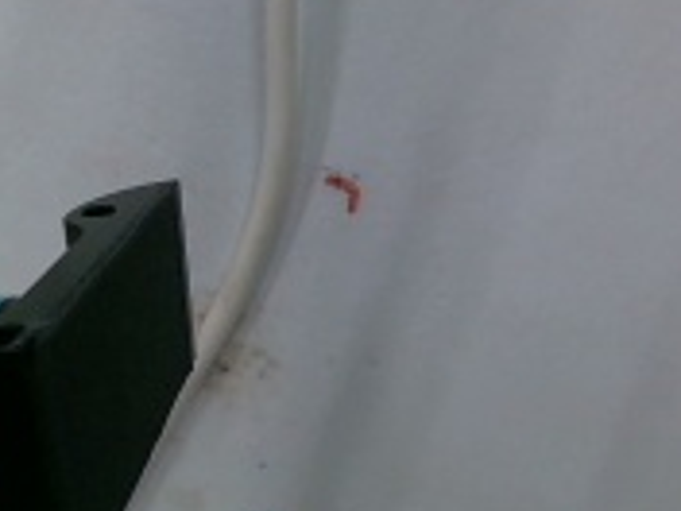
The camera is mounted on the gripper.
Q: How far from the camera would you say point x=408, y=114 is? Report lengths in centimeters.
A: ~20.7 cm
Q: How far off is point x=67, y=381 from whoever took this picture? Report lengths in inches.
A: ~3.1 in
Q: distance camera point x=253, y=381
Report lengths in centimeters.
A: ~22.1 cm
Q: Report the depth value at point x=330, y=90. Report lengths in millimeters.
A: ~208 mm
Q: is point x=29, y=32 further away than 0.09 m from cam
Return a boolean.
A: true
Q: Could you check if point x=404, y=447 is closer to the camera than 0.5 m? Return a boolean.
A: true
